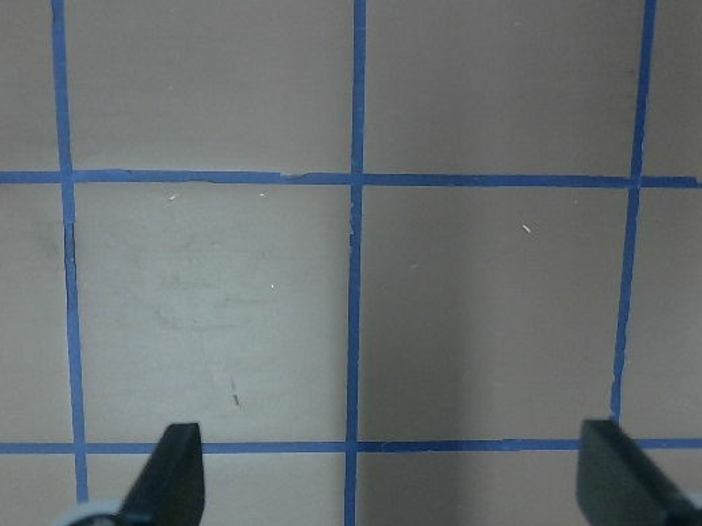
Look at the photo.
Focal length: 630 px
[request] depth of the surface at (216, 312)
Use cm. Round it.
[reply] about 54 cm
[request] How far from the camera would you say the surface at (604, 153) is in cm? Round it.
[reply] about 54 cm
[request] please estimate depth for the surface at (678, 153)
Use cm. Round it.
[reply] about 54 cm
[request] Compute the depth of the surface at (118, 518) in camera coordinates. Use cm. Round it.
[reply] about 10 cm
[request] What is the true 3D distance from the surface at (678, 153) to the surface at (604, 153) in cm? Round it.
[reply] about 6 cm
[request] Could you estimate how far the surface at (32, 155) is from the camera in cm? Round it.
[reply] about 51 cm
[request] Depth reading at the surface at (429, 245) in cm? Round it.
[reply] about 54 cm
[request] How far into the scene is the surface at (335, 348), counting from the camera in cm? Round it.
[reply] about 55 cm
